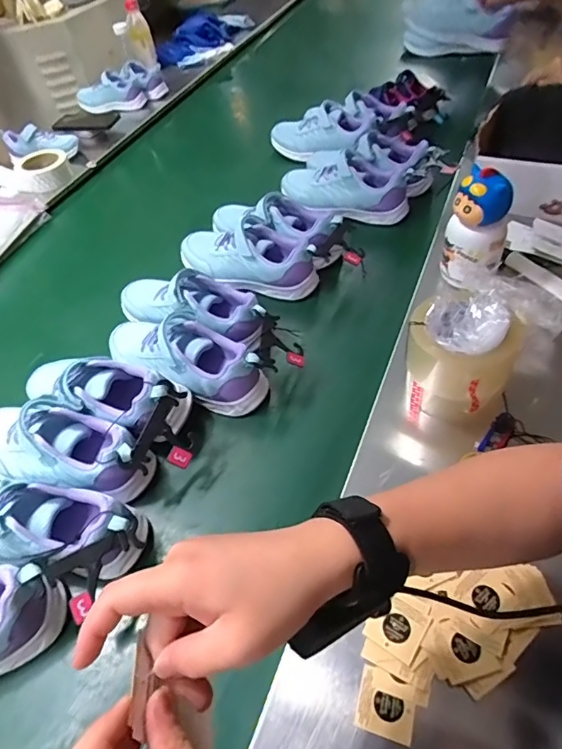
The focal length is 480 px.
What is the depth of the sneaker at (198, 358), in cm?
63.1
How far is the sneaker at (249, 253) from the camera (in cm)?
75.6
